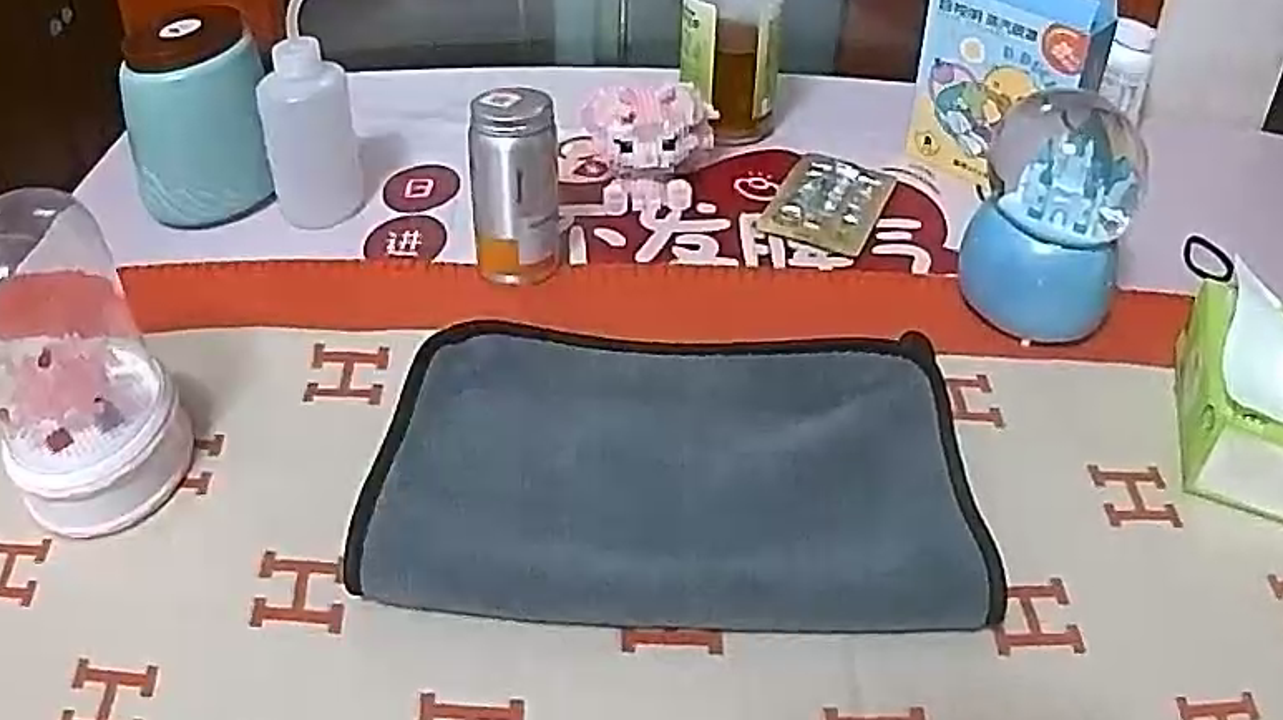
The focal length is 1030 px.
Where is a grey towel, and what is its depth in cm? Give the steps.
Position in the image: (673, 485)
Opposite edges: (368, 470), (970, 487)
Size in the image = sqrt((970 - 368)^2 + (487 - 470)^2) = 602 px
Physical size: about 29.8 cm
Depth = focal length * physical size / size in the image = 1030 * 29.8 / 602 = 51.0 cm
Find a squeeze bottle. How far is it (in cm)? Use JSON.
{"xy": [311, 128], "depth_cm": 60.9}
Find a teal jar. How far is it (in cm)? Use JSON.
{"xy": [195, 120], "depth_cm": 59.8}
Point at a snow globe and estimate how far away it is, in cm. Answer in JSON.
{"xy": [1054, 219], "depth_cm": 56.0}
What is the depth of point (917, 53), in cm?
89.7
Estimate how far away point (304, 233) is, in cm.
65.8
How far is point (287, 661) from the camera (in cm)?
43.5
